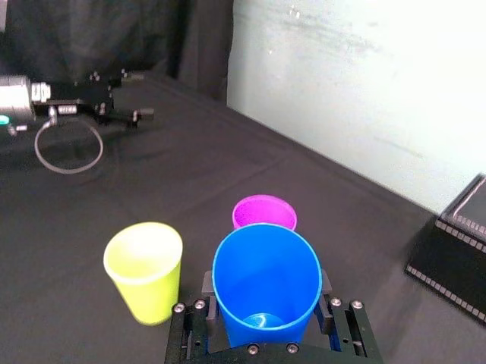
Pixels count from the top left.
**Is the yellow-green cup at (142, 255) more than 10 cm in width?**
No.

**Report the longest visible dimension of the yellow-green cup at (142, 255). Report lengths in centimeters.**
About 9.2 cm.

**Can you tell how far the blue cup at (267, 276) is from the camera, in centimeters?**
About 18.8 cm.

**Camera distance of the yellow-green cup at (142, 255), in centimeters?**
About 27.8 cm.

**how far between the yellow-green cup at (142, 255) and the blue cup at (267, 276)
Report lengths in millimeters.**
About 143 mm.

